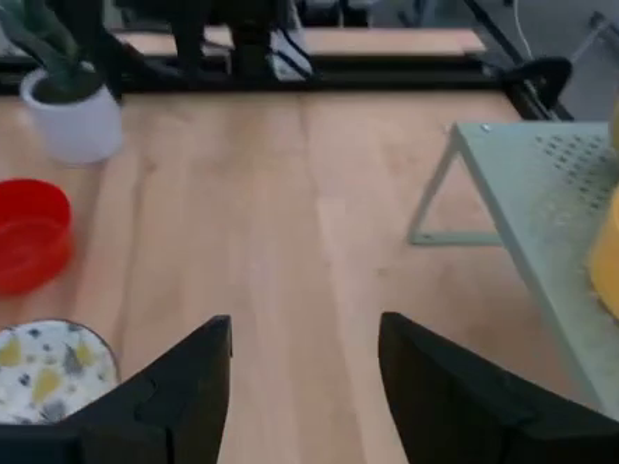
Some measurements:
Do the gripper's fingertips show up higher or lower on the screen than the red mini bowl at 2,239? lower
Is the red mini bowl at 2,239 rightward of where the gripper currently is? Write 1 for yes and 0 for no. 0
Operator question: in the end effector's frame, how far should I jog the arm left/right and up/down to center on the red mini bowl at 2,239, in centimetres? left: 26.4 centimetres and down: 8.7 centimetres
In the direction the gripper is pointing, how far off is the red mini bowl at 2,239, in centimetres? 32.6 centimetres
